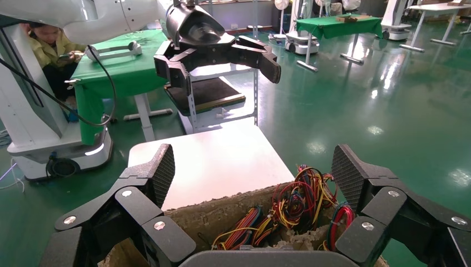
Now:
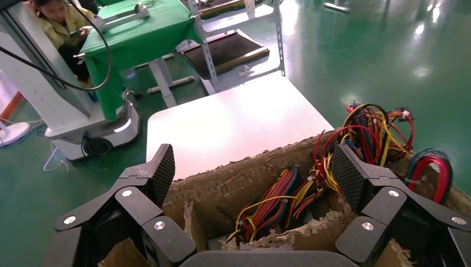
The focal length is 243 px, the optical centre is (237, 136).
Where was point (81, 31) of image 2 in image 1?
[70, 56]
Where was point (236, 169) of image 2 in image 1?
[216, 204]
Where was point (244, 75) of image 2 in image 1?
[220, 117]
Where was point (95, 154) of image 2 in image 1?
[58, 176]
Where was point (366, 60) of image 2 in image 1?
[328, 116]
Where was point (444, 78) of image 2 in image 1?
[389, 139]
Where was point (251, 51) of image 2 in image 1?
[229, 96]
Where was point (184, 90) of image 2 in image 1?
[161, 122]
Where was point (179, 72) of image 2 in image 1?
[157, 101]
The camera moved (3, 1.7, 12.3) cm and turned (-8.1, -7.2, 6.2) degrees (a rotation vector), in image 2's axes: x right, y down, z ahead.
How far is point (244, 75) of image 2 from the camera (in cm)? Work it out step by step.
Match in image 1: (220, 117)
Lens distortion: small
Corrected for the turn = (220, 117) rotated by (8.1, 7.2, -6.2) degrees = (247, 82)
Parallax in y = 82 - 75 = 7 px, too small to triangulate
Estimated depth: about 164.1 cm
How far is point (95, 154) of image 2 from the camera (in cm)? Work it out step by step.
Match in image 1: (58, 176)
Lens distortion: small
Corrected for the turn = (58, 176) rotated by (8.1, 7.2, -6.2) degrees = (107, 155)
Parallax in x = 107 - 95 = 12 px
Pixels from centre = 107 - 237 = -130 px
Depth = (focal length * move right - pixels from centre * move ahead) / parallax = (243 * 3 - (-130) * 12.3) / 12 = (729 - (-1599)) / 12 = 2328 / 12 = 194.0 cm
